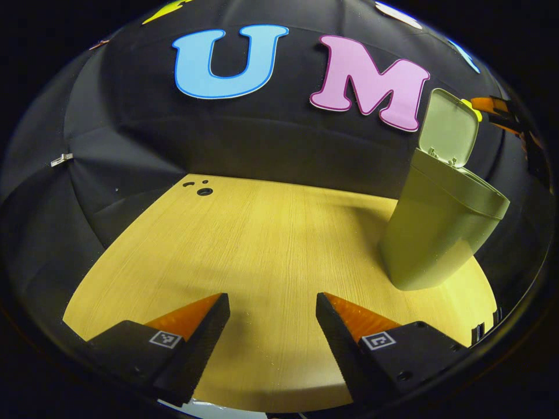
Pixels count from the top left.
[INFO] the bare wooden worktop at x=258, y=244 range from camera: 41 cm
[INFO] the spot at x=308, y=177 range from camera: 62 cm
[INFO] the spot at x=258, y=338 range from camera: 22 cm
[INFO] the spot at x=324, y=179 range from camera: 62 cm
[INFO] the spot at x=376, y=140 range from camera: 49 cm
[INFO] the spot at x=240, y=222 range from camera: 47 cm
